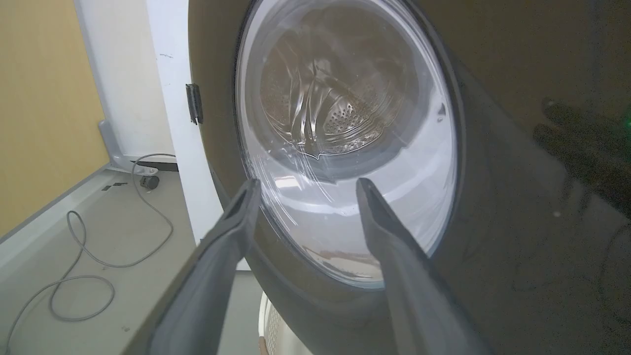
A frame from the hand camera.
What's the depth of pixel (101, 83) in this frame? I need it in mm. 878 mm.
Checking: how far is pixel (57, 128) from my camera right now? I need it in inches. 29.1 in.
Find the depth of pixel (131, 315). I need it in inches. 21.3 in.
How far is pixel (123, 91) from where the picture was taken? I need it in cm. 89.9 cm.
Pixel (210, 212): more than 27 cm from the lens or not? Yes.
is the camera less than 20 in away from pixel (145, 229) No.
